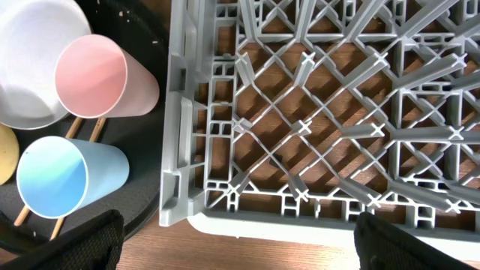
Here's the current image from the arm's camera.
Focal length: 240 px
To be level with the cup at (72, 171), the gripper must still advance 16 centimetres.
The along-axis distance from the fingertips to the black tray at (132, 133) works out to 21 centimetres.
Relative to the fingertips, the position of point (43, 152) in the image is higher.
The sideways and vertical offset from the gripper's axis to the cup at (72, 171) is 19 centimetres to the left and 8 centimetres down.
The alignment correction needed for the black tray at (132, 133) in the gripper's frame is 13 centimetres to the left and 6 centimetres down.
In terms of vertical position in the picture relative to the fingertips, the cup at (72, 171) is further up.
